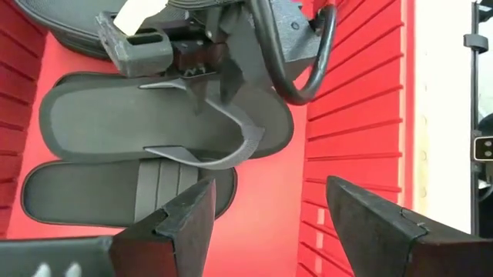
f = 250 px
How wide does the hand have to open to take the thong flip-flop @ <112, 120>?
Answer:
In reality, the thong flip-flop @ <112, 120> is 8.6 cm wide.
What size is the thong flip-flop @ <112, 120> along its longest edge?
Answer:
Physically, the thong flip-flop @ <112, 120> is about 29.9 cm in length.
